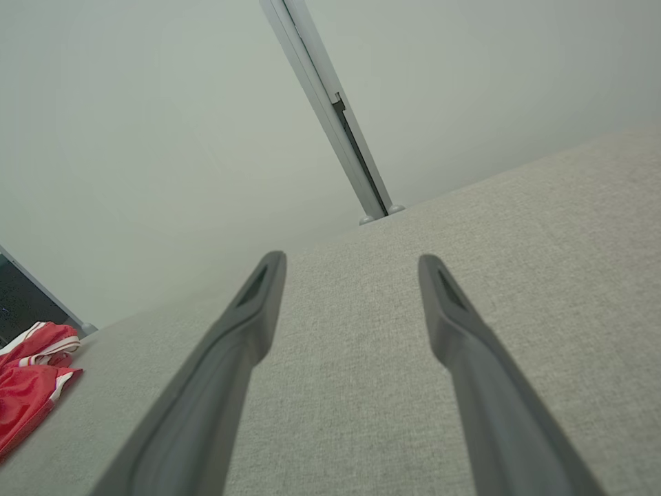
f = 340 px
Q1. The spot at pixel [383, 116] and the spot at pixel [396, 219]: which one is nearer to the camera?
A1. I'd say the spot at pixel [396, 219].

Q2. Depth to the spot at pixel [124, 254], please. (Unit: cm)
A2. Its depth is about 91.8 centimeters.

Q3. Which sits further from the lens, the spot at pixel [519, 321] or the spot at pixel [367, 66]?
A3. Probably the spot at pixel [367, 66].

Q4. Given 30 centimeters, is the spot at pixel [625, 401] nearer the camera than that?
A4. Yes

